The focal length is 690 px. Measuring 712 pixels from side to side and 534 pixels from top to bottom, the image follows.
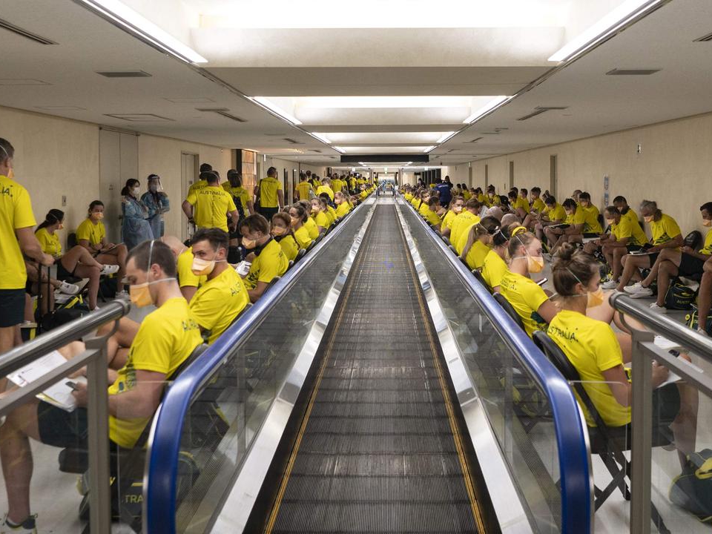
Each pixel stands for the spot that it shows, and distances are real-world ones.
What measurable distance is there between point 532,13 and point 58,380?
22.5ft

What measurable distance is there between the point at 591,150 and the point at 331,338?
12510 millimetres

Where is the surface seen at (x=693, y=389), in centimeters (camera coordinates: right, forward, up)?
(105, 214, -38)

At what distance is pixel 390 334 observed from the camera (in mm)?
8376

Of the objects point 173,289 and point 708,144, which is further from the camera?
point 708,144

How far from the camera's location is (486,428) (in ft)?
15.2

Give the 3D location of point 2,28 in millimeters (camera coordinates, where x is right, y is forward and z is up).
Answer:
(-2844, 5641, 1920)

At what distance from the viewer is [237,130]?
15.9m

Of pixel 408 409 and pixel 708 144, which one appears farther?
pixel 708 144

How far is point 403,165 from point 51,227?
1583 inches

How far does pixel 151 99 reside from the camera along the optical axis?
10.1 metres

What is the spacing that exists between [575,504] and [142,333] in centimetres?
215

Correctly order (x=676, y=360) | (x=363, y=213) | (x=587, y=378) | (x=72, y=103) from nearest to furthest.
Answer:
(x=676, y=360)
(x=587, y=378)
(x=72, y=103)
(x=363, y=213)

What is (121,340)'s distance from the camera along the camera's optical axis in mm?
4739

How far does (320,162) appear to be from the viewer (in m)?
40.2

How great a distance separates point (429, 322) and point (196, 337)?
5.55 meters

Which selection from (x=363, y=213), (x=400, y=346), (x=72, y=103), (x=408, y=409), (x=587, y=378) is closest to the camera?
(x=587, y=378)

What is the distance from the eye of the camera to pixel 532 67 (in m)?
7.65

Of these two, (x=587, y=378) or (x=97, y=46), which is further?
(x=97, y=46)

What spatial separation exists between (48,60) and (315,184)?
64.2 feet

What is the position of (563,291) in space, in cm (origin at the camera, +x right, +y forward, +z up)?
(120, 397, -14)

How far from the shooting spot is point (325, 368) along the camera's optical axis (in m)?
6.94

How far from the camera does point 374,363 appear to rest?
7.04 m
